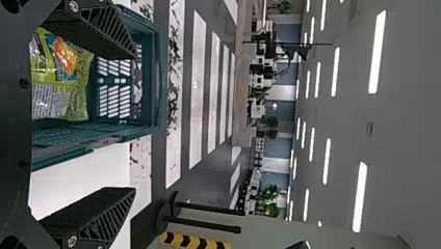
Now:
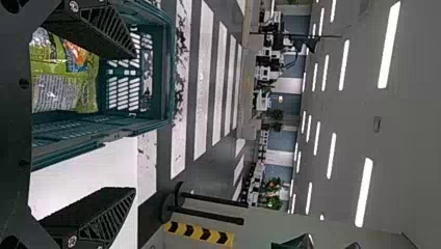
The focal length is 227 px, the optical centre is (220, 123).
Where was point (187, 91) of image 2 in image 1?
[181, 100]
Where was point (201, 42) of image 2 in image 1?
[194, 51]
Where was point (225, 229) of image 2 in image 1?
[222, 239]
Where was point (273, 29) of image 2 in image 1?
[265, 38]
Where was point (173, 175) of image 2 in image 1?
[168, 185]
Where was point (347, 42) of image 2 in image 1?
[338, 49]
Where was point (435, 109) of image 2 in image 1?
[424, 112]
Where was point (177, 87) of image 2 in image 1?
[171, 96]
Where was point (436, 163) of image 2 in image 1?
[428, 165]
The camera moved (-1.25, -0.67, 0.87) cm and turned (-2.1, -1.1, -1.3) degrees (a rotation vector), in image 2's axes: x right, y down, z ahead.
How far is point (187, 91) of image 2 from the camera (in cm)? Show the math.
Match in image 1: (181, 100)
Lens distortion: small
Corrected for the turn = (181, 100) rotated by (2.1, 1.1, 1.3) degrees = (186, 91)
Disparity in x = 186 - 187 = -1 px, too small to triangulate
Depth by eye ≈ 283.4 cm
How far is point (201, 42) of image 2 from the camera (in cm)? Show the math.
Match in image 1: (194, 51)
Lens distortion: small
Corrected for the turn = (194, 51) rotated by (2.1, 1.1, 1.3) degrees = (200, 41)
Disparity in x = 200 - 201 = -1 px, too small to triangulate
Depth by eye ≈ 310.8 cm
